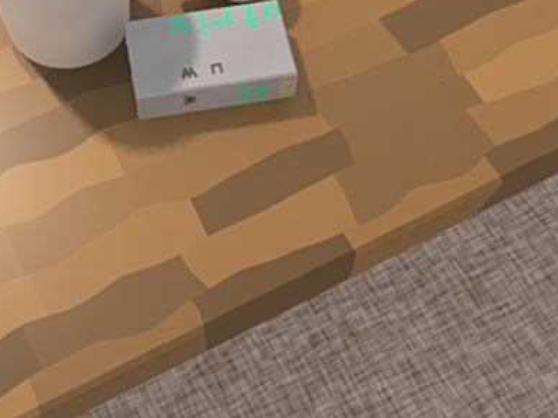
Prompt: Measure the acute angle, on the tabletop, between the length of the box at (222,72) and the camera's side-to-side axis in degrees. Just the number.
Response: 12

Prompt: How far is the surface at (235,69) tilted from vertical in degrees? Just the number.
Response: 90

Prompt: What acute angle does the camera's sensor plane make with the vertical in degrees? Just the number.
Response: 65

